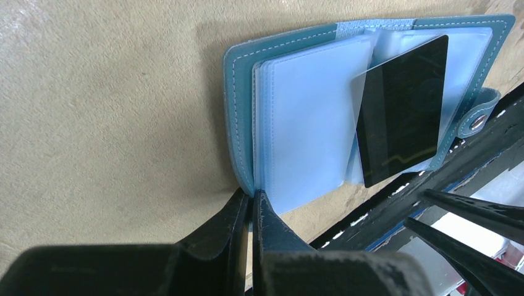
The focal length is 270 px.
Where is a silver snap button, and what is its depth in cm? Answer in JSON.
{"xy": [481, 118], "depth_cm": 14.6}
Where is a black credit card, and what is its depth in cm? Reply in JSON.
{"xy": [401, 105], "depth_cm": 14.1}
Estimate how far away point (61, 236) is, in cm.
12.1
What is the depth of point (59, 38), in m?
0.083
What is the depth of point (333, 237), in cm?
23.2
